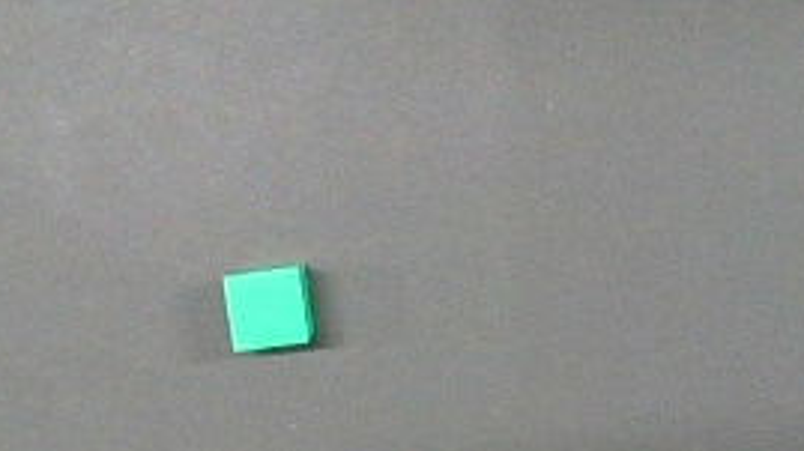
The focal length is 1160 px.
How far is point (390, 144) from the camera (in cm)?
55.3
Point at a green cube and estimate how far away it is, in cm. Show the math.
Location: (267, 300)
Edge pixels: (229, 313), (312, 306)
Span in the image = sqrt((312 - 229)^2 + (313 - 306)^2) = 83 px
True span ≈ 3.8 cm
Distance from the camera = focal length * true span / span in the image = 1160 * 3.8 / 83 = 53.1 cm
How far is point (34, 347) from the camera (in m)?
0.566
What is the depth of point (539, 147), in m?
0.553
